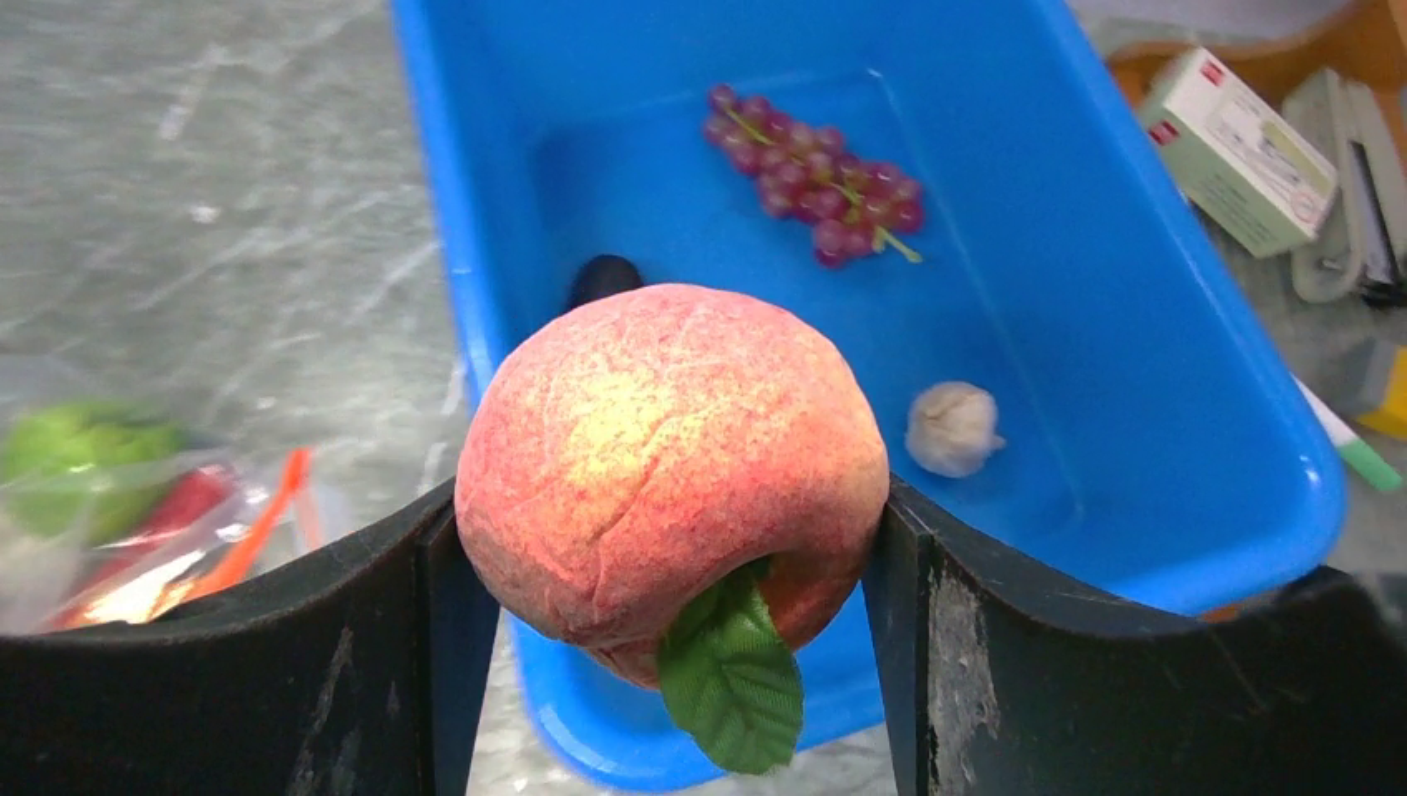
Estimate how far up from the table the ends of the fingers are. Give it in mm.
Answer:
~228 millimeters
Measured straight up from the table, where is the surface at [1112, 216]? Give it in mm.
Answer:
~98 millimeters
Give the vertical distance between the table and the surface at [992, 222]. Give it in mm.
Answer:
~33 millimeters
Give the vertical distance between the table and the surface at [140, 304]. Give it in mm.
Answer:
~0 millimeters
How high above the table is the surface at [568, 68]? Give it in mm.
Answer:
~45 millimeters
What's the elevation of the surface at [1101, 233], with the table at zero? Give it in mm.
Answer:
~90 millimeters
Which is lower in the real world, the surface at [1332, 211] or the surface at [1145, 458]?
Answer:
The surface at [1332, 211]
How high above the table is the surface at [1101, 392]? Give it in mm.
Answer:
~51 millimeters
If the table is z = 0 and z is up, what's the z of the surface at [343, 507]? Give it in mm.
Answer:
~0 millimeters
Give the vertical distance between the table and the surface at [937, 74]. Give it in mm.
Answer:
~46 millimeters
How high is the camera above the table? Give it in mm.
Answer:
~375 millimeters
